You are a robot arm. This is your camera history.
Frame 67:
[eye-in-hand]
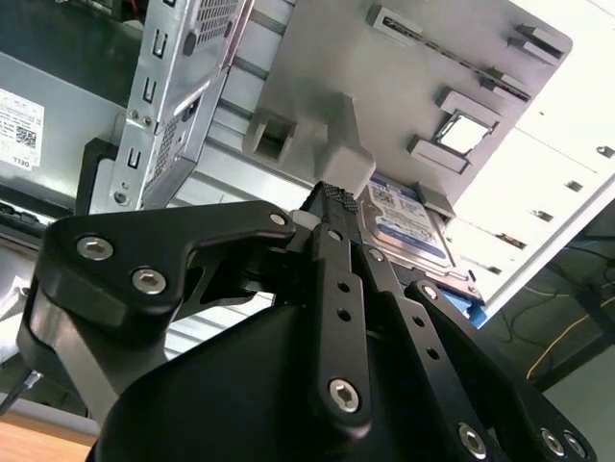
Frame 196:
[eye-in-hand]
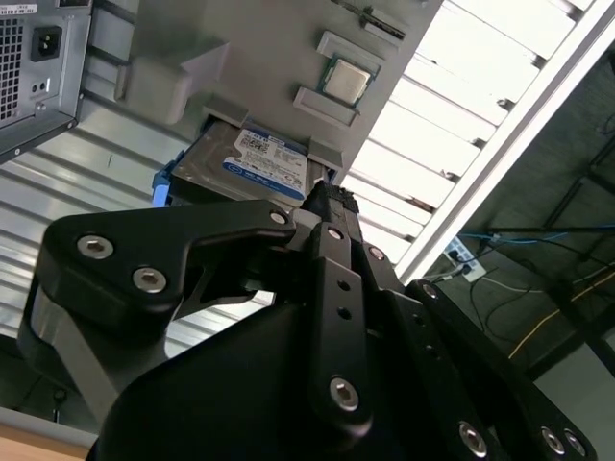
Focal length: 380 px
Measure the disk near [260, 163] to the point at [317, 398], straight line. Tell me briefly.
Close to 23.2 cm.
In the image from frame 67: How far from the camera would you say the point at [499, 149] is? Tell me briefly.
Roughly 36.3 cm.
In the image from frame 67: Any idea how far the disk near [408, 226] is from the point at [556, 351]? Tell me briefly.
179.6 cm
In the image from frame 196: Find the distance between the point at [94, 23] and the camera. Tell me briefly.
Roughly 31.7 cm.
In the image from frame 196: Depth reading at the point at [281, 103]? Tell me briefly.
The point at [281, 103] sits about 33.7 cm away.
